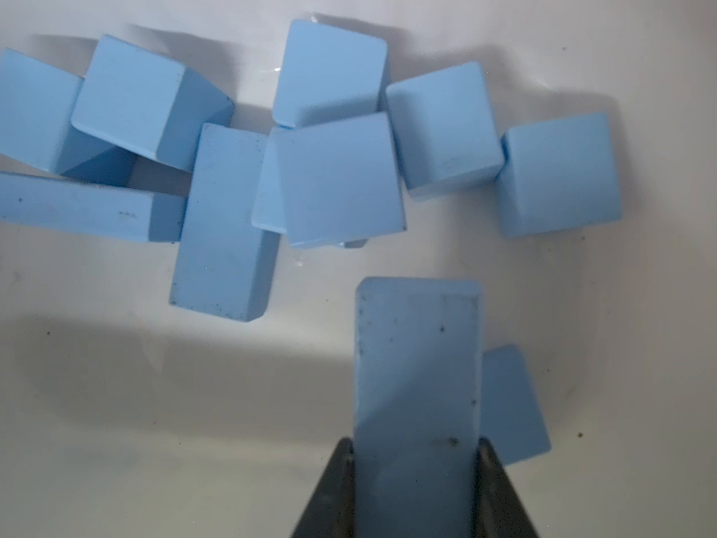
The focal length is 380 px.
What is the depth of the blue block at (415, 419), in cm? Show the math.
Actual span: about 2.7 cm
Edge pixels: (354, 418), (477, 421)
Span in pixels = sqrt((477 - 354)^2 + (421 - 418)^2) = 123 px
Depth = focal length * actual span / span in pixels = 380 * 2.7 / 123 = 8.3 cm
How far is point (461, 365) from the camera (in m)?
0.084
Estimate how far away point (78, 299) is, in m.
0.150
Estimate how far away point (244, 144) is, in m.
0.132
